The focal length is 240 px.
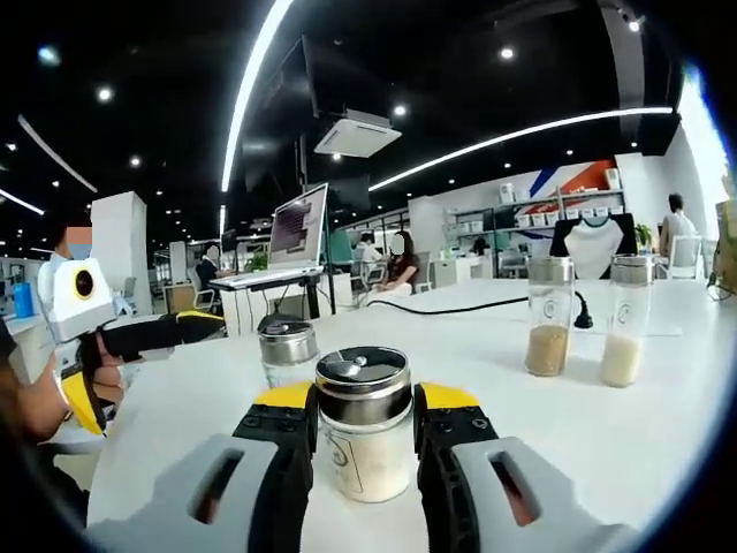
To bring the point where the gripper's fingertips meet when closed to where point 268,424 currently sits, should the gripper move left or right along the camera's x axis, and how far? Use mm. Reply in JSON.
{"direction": "left", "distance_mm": 43}

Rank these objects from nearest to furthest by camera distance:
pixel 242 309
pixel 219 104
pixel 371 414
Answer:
pixel 371 414
pixel 242 309
pixel 219 104

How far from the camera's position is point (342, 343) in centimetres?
38.6

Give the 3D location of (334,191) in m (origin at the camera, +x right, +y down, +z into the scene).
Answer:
(-0.259, -0.685, 1.895)

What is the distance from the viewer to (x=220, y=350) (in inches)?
14.31

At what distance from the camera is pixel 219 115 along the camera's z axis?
7.410ft

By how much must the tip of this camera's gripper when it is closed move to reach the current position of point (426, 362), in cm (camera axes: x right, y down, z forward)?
(6.4, 5.2, 15.5)

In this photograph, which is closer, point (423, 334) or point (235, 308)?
point (423, 334)

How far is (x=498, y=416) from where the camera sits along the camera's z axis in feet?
0.498

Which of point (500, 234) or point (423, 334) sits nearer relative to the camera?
point (423, 334)

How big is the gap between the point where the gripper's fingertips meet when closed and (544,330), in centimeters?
17.4

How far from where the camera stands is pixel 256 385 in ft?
0.815

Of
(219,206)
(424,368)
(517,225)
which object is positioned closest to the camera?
(424,368)

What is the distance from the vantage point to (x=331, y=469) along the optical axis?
0.403 feet

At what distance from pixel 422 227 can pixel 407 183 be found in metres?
1.096

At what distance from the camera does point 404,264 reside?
8.093 feet

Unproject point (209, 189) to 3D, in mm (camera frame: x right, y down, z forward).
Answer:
(-3381, -1855, 4199)

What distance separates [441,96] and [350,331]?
3359 mm

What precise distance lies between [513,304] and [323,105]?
3.209 m

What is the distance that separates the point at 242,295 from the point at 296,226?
1224 millimetres

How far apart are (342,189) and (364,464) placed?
1.978 m

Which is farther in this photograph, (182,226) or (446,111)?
(182,226)

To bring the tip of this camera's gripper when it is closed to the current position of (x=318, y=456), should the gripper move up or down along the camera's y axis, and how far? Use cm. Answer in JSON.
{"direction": "down", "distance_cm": 7.3}

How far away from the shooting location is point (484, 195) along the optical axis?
483.5cm

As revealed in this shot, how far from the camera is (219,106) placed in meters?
2.088

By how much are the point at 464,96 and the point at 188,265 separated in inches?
294.48

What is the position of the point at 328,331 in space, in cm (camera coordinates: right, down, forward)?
(-7.4, 10.9, 46.7)
